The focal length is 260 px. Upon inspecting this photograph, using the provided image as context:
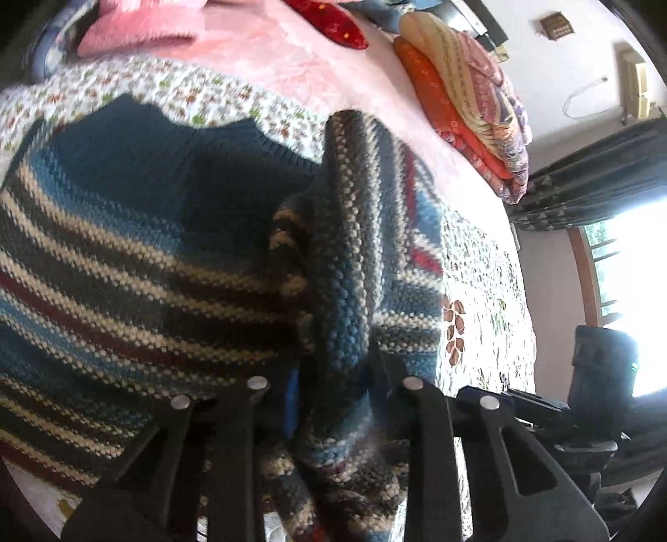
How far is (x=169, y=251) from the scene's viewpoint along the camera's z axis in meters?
0.112

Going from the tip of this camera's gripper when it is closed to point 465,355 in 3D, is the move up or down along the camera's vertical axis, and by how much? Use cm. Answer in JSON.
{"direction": "down", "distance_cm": 8.4}

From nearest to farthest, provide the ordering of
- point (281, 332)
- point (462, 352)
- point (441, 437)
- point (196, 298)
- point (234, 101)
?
point (441, 437)
point (196, 298)
point (281, 332)
point (234, 101)
point (462, 352)

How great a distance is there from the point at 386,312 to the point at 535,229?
2559 millimetres

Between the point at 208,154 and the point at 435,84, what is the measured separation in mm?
644

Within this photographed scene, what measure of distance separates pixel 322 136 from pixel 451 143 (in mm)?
487

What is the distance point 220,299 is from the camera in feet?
0.403

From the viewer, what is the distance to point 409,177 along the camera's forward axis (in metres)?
0.145

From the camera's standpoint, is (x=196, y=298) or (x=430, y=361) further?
(x=430, y=361)

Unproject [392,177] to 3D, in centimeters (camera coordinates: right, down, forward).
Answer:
(3.2, -5.4, 13.3)

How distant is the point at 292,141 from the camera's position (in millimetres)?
220

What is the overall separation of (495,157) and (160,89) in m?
0.798

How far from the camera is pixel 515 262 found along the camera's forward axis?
2.137 ft

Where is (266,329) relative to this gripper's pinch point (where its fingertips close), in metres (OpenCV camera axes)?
(-0.037, -0.004, 0.002)

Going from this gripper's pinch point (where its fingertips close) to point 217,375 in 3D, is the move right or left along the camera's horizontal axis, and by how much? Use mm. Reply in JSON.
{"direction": "left", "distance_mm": 58}

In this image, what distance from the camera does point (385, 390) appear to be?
0.077 m

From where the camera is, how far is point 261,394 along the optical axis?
72 millimetres

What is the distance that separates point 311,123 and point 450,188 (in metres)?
0.325

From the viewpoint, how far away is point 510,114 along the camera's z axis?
1.314 feet

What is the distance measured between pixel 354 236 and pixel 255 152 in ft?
0.417

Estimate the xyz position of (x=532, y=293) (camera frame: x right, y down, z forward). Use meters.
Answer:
(1.757, 0.183, 1.773)

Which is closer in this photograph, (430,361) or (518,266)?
(430,361)

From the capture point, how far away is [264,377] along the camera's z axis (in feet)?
0.260

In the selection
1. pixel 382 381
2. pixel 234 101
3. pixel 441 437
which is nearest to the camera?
pixel 441 437

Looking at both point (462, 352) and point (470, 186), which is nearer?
point (462, 352)

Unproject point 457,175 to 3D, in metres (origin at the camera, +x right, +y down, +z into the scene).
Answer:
(0.280, -0.223, 0.504)

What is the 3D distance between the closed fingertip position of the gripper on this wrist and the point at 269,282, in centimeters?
4.9
